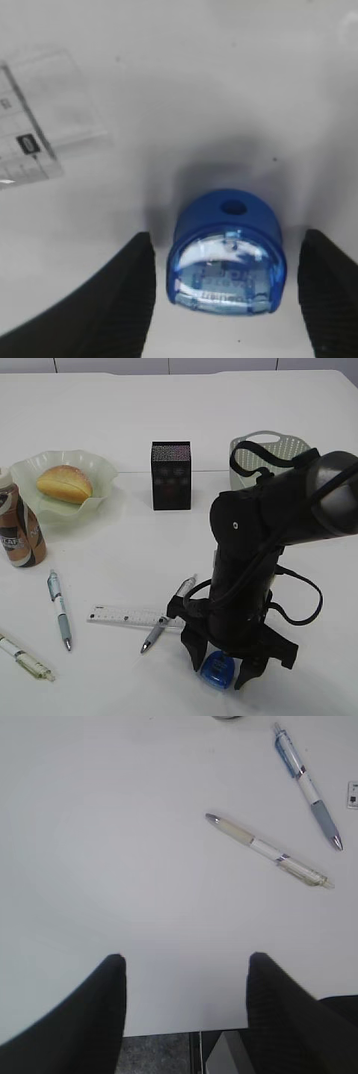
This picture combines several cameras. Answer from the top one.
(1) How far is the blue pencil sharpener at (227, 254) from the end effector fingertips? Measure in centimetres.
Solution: 1.5 cm
